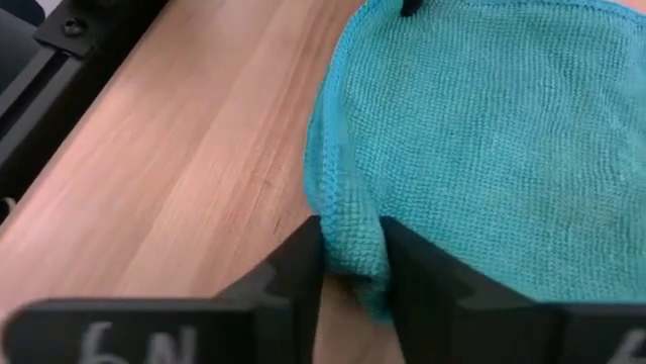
Prompt: Tell me how far into the scene the point at [394, 94] sits, measured from the camera. Give it in inches.
Response: 4.5 in

Prompt: If I drew a straight line from the point at [549, 100] to the point at [597, 286], how long would it be? Give it in inches.
Response: 2.5 in

Prompt: Let me know the depth of the point at [549, 100]. Give it in inches.
Response: 4.5 in

Prompt: Camera distance of the point at [561, 189]? Give it in inches.
Response: 4.2 in

Prompt: How far away from the viewer does the point at [597, 286] sit? Give it in inches.
Response: 3.8 in

Prompt: How far off is the point at [623, 235] from whoever took this picture? Give it in inches.
Response: 4.0 in

Prompt: What's the as-the-crow-flies distance from the point at [394, 94] to the point at [623, 235]? Give it in inches.
Response: 3.3 in

